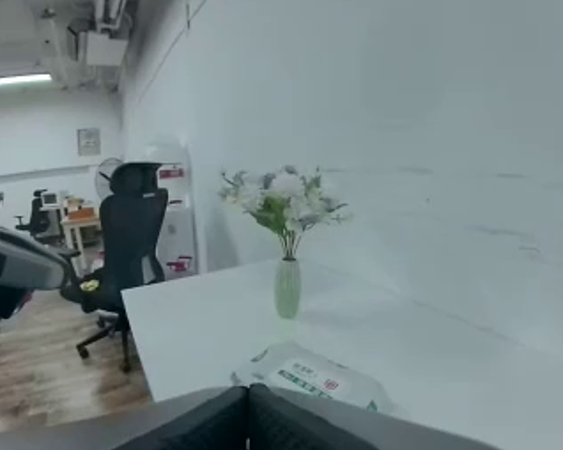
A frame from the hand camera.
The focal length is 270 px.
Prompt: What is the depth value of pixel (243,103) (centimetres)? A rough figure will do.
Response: approx. 128 centimetres

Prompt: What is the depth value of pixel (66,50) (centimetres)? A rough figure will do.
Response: approx. 308 centimetres

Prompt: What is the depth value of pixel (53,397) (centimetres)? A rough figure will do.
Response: approx. 103 centimetres

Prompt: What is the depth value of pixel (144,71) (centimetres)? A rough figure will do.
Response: approx. 295 centimetres

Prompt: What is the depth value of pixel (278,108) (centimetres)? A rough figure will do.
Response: approx. 107 centimetres

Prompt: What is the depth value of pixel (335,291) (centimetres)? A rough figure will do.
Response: approx. 73 centimetres

